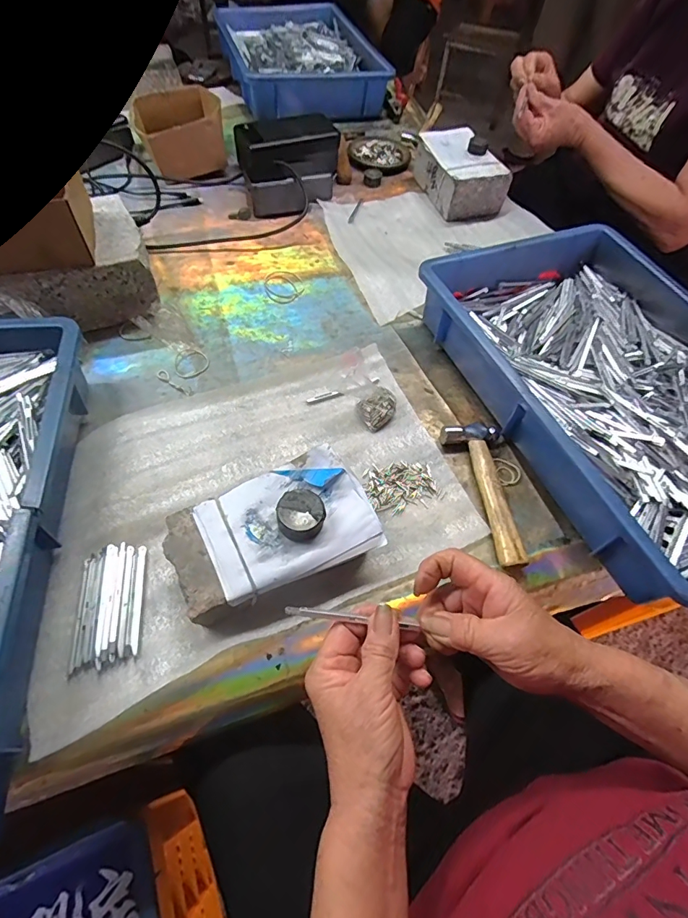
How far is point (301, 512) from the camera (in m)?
0.354
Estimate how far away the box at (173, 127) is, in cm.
72.5
